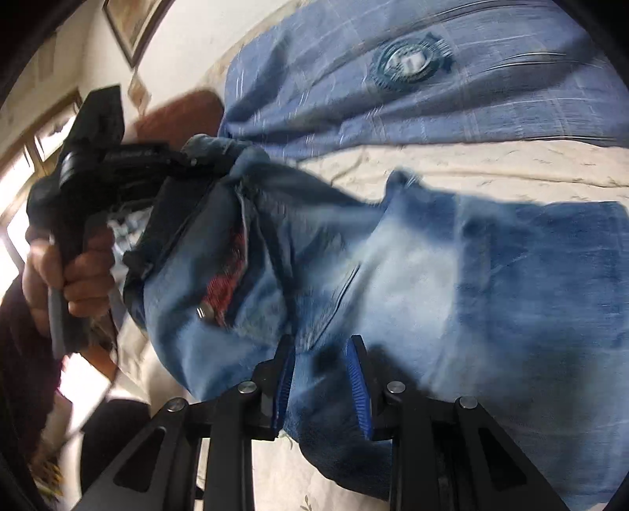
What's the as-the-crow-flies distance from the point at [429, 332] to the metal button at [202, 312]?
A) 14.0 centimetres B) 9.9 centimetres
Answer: A
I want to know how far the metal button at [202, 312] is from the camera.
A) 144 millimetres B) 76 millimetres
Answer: A
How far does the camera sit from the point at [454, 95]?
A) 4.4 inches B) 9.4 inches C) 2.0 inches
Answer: B
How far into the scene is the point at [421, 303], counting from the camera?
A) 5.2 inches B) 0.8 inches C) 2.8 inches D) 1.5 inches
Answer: A
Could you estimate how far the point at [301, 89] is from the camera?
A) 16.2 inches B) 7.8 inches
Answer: A
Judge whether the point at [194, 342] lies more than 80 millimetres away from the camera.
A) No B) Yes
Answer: B
